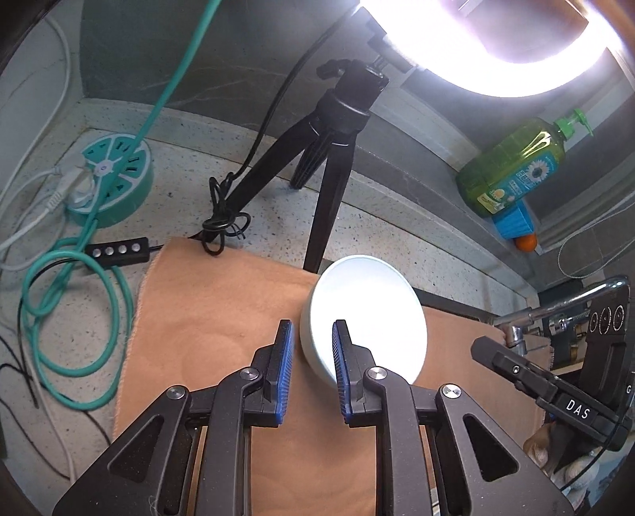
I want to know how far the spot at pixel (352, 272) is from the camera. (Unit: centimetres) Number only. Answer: 17.8
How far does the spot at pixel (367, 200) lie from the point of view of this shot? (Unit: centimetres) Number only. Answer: 32.4
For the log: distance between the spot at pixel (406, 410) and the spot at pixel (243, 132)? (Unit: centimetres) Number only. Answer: 29.4
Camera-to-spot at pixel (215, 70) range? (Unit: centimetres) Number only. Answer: 18.0
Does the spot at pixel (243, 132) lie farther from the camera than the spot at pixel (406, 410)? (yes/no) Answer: Yes
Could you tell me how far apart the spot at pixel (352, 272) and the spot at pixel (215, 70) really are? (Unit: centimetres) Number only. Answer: 24.6
